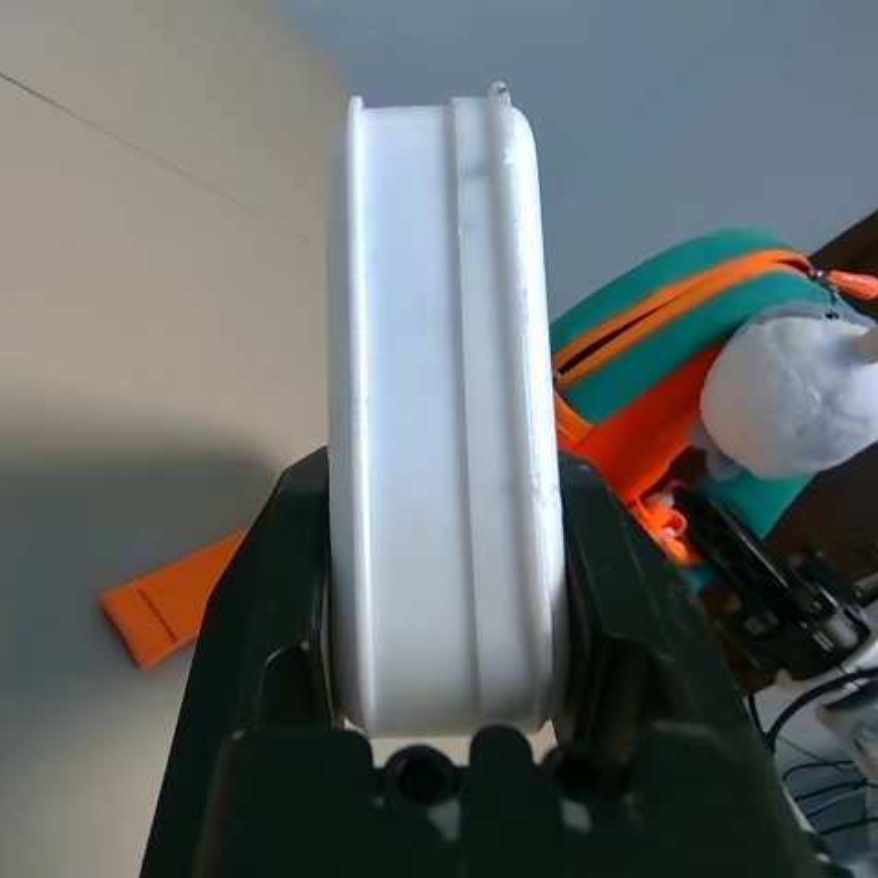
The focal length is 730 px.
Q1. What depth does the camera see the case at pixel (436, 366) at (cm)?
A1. 9.1 centimetres

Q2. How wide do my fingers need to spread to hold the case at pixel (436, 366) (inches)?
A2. 1.1 inches

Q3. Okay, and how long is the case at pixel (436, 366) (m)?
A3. 0.081 metres

